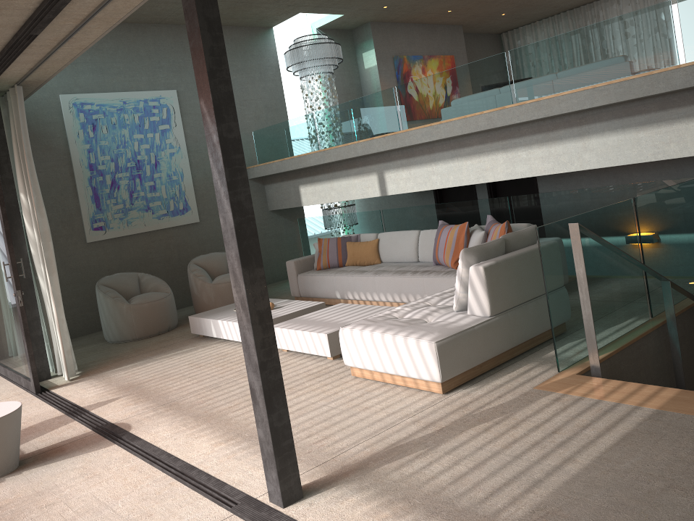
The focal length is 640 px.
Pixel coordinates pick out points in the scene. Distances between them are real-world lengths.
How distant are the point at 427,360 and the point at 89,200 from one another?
6271 mm

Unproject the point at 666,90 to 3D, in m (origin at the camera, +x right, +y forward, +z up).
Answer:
(2.66, 5.26, 1.42)

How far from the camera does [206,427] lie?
4.44 meters

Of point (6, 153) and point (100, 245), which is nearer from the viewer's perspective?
point (6, 153)

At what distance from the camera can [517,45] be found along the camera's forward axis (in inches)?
570

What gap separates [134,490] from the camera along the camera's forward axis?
3676 millimetres

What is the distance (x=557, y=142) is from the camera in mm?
6433

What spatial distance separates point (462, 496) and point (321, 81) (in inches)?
361

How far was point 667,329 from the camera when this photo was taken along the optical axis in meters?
5.13

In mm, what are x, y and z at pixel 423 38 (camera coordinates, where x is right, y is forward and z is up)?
(1525, 12407, 4392)

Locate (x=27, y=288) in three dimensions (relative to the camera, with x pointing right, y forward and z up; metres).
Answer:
(-3.21, 6.44, -0.27)

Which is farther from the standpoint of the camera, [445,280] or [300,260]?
[300,260]

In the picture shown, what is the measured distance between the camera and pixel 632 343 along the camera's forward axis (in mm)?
4766

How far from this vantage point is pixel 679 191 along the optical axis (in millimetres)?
5603

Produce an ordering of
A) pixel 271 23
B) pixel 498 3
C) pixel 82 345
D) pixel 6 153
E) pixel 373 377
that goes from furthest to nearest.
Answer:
pixel 498 3 > pixel 271 23 > pixel 82 345 > pixel 6 153 > pixel 373 377

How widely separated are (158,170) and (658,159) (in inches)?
264

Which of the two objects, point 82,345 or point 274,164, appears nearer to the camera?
point 82,345

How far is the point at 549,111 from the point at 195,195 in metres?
5.70

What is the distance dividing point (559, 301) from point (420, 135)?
3543 millimetres

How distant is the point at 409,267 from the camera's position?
23.7 feet

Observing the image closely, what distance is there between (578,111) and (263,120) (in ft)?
19.1

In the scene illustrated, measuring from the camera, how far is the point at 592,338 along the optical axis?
4222 millimetres

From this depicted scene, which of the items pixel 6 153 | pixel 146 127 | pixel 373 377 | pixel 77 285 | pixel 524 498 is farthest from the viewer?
pixel 146 127
